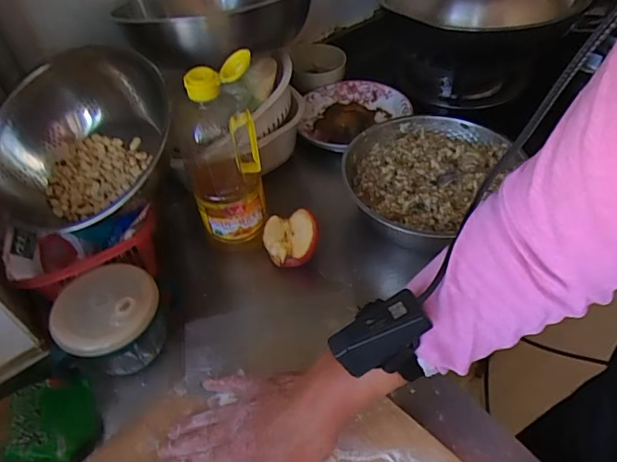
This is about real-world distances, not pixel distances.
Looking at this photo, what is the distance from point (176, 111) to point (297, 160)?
27.3cm

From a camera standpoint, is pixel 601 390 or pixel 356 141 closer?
pixel 601 390

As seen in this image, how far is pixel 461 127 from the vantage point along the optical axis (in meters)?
0.665

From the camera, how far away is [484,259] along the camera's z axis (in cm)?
32.6

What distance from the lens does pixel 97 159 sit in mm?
560

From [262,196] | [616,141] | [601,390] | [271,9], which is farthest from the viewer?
[262,196]

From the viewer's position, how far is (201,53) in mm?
541

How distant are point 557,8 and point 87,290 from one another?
0.738m

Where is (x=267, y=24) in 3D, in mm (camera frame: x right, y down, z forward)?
(-50, -252, 567)

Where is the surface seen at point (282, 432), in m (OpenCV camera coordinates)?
(-0.021, 0.165, 0.381)

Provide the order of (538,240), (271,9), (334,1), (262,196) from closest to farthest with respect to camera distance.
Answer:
(538,240)
(271,9)
(262,196)
(334,1)

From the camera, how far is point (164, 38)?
521 mm

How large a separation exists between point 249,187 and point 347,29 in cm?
54.4

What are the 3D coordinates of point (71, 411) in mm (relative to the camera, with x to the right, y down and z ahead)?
(-240, 183, 469)

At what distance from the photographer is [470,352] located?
346 millimetres

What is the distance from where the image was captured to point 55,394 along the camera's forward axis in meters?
0.478

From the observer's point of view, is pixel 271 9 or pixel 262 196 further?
pixel 262 196

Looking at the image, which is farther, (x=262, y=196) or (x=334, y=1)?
(x=334, y=1)

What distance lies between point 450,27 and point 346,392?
53.8 centimetres

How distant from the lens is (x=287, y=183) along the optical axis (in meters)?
0.767

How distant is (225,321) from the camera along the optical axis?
1.743 ft

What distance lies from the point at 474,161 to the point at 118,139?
457mm

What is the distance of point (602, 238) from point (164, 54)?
498 millimetres
